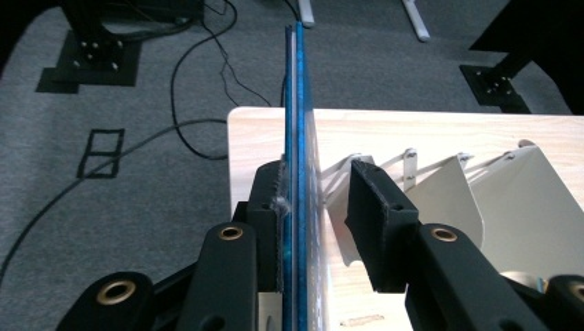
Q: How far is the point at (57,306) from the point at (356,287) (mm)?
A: 885 millimetres.
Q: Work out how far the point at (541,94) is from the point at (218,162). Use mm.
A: 1968 millimetres.
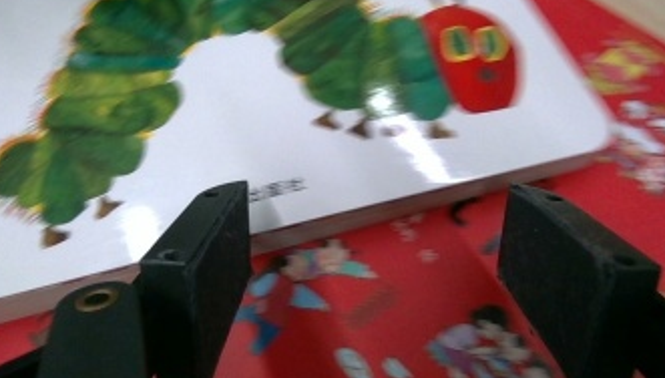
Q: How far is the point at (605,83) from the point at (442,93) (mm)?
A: 56 millimetres.
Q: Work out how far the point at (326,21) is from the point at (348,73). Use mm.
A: 30 millimetres.
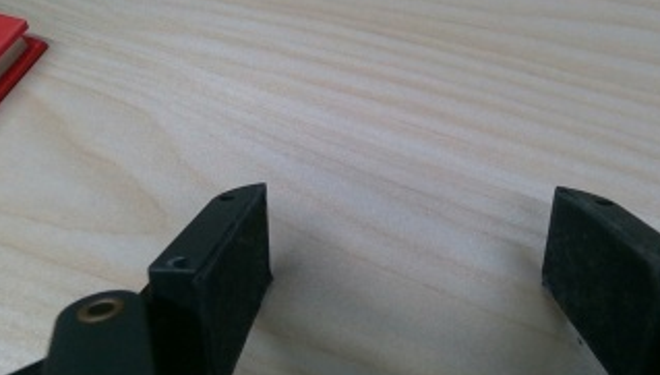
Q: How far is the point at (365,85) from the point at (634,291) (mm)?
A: 90 millimetres.
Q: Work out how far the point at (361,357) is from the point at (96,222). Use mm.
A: 74 millimetres.
